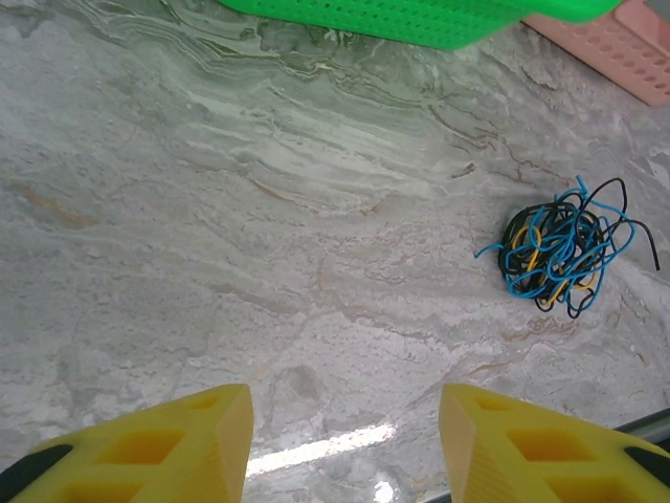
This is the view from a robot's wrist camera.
(1) So in this frame, is the gripper off to the left or the right of the green basket at 433,23?
Solution: left
(2) are the fingers sitting to the right of the pink basket at 624,44? Answer yes or no.
Solution: no
(3) Quick one: down or up in the image to get the gripper clear of the green basket at 433,23?
Solution: down
